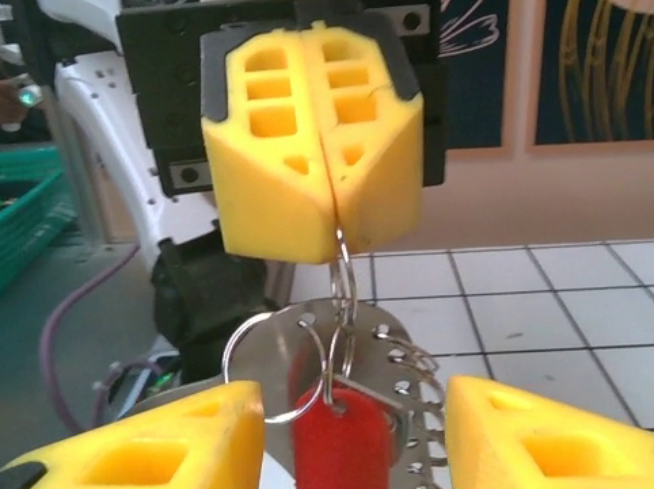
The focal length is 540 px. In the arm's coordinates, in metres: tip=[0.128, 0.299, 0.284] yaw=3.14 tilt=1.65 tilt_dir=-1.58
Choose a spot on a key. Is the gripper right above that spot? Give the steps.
Key: at (342, 454)
Spot straight below the gripper: below the image
Gap right in the image ≈ -0.003 m
Gap up in the image ≈ 0.013 m
Image right, in the arm's axes = (cos(yaw), sin(yaw)) = (cos(3.14), sin(3.14)) = (-1.000, 0.002)
Image up, in the arm's axes = (-sin(yaw), cos(yaw)) = (-0.002, -1.000)
Move = gap right × image right + gap up × image up = -0.003 × (-1.000, 0.002) + 0.013 × (-0.002, -1.000) = (0.003, -0.013) m
Target = tip + move = (0.128, 0.299) + (0.003, -0.013) = (0.131, 0.286) m
Distance to move = √(0.003² + (-0.013)²) = 0.013 m
Lined up (within 0.02 m)? 0.013 < 0.02, so yes
